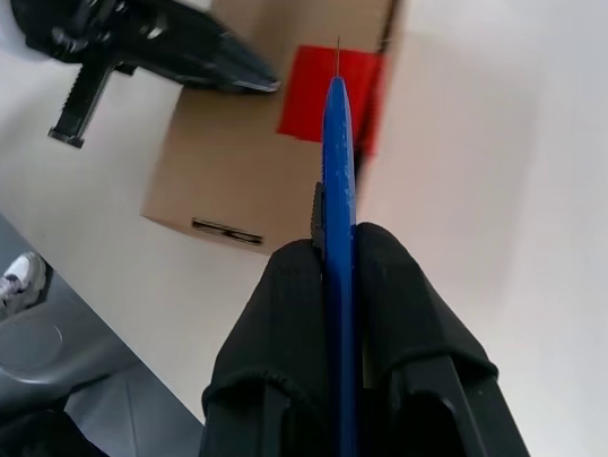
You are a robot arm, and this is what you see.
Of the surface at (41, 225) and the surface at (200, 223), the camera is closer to the surface at (200, 223).
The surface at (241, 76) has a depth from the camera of 7.3 in.
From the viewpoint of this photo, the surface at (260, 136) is 7.4 in away.
